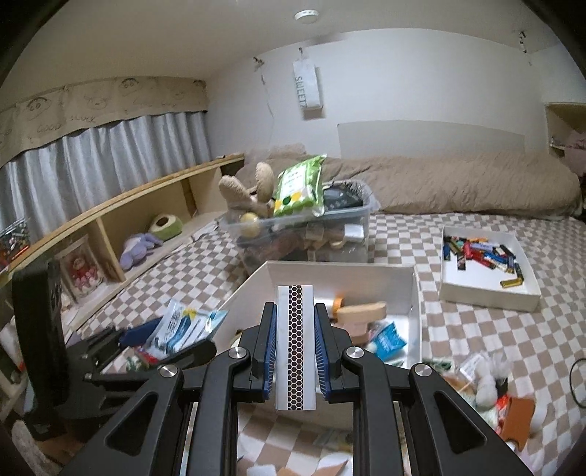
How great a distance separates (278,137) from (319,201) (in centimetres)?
96.9

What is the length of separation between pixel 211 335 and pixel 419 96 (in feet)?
4.305

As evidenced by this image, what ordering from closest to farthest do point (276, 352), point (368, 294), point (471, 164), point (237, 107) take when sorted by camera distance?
1. point (276, 352)
2. point (368, 294)
3. point (471, 164)
4. point (237, 107)

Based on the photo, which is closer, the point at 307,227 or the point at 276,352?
the point at 276,352

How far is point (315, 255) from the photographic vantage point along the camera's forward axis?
545mm

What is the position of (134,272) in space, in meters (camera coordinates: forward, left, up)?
(0.683, 0.595, -0.077)

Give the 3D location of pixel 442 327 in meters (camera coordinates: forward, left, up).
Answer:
(0.351, -0.284, -0.145)

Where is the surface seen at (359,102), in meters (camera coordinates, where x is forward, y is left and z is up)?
(0.973, -0.339, 0.791)

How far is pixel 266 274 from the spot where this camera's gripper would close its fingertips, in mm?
359

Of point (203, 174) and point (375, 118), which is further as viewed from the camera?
point (203, 174)

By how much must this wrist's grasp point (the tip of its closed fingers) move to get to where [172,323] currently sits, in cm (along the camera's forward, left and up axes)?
(4.9, 11.4, -2.9)

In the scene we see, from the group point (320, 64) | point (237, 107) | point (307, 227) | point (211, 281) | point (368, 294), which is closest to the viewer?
point (368, 294)

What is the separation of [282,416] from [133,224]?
3.283ft

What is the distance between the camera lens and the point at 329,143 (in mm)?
1151

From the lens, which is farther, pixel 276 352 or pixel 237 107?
pixel 237 107

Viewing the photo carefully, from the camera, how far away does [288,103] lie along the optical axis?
43.32 inches

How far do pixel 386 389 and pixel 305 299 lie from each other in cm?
6.6

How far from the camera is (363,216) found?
1.613 feet

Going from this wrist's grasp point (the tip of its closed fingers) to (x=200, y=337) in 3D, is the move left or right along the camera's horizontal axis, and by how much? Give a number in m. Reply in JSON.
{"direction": "left", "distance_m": 0.074}

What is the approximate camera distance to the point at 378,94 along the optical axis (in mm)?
913

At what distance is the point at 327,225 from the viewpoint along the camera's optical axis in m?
0.501

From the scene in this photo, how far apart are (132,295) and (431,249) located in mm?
947

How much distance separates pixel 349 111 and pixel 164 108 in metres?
1.051

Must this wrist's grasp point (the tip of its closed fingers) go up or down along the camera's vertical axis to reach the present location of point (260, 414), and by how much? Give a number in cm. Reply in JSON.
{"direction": "down", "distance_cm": 20.9}

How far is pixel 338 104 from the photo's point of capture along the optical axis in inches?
40.09

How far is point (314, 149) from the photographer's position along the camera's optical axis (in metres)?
1.196

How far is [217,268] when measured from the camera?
0.713 m
